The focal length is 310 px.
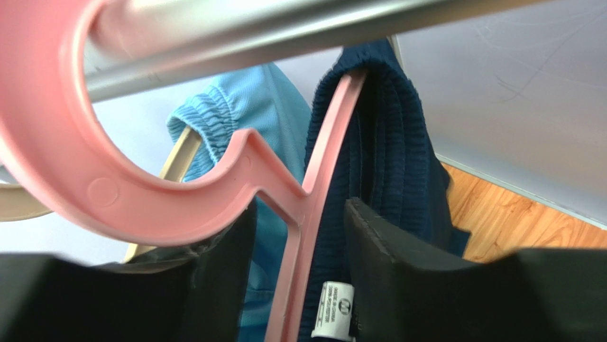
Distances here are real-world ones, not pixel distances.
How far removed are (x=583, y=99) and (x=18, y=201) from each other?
53.3cm

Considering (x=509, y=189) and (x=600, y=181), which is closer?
(x=600, y=181)

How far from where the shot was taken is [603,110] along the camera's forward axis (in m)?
0.361

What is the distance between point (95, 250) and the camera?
38.7cm

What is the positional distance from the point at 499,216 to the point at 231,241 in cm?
57.2

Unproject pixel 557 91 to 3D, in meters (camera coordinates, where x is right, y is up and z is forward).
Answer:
(0.327, 0.099, 0.382)

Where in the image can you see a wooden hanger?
(178, 157)

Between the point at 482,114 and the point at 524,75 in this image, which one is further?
the point at 482,114

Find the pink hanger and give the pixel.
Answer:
(142, 193)

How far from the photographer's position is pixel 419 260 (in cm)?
7.4

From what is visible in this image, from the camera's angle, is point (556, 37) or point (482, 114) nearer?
point (556, 37)

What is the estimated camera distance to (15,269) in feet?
0.111

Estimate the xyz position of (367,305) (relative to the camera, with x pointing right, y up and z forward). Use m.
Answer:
(0.020, -0.040, 0.091)

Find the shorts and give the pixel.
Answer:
(399, 143)

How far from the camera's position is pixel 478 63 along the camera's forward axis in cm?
43.6

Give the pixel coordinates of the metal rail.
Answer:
(249, 29)

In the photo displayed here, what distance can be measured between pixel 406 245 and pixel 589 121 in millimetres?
453

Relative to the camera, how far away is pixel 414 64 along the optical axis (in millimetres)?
528

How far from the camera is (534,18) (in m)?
0.342

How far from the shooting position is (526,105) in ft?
1.406

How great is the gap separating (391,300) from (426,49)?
0.506 m
